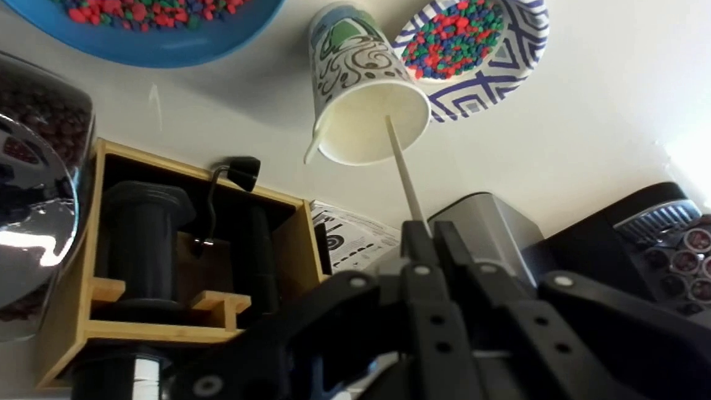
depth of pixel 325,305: 10.8 cm.
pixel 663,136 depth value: 63.2 cm.
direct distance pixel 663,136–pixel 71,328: 72.5 cm.
